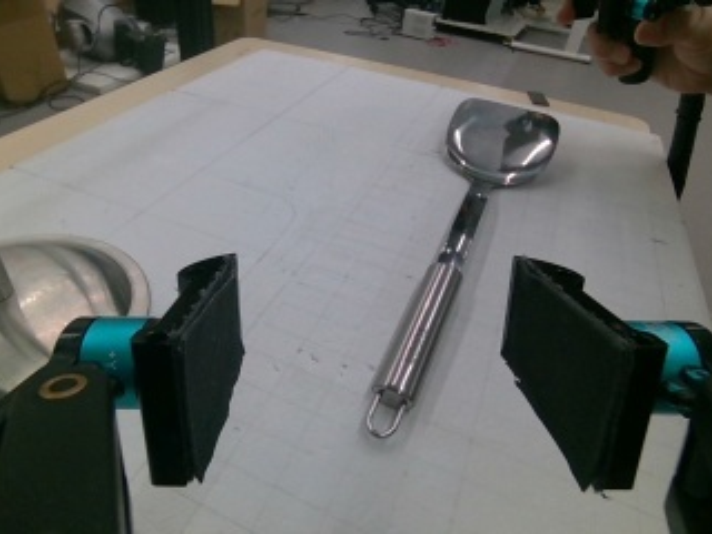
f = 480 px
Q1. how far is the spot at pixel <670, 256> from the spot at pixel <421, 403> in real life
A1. About 10.2 inches.

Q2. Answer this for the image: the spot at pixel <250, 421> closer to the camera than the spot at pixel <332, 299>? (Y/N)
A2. Y.

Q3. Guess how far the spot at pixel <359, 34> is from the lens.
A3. About 129.4 inches.

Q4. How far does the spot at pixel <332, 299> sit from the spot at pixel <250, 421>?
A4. About 3.8 inches.

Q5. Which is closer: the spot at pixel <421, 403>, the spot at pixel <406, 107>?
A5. The spot at pixel <421, 403>.

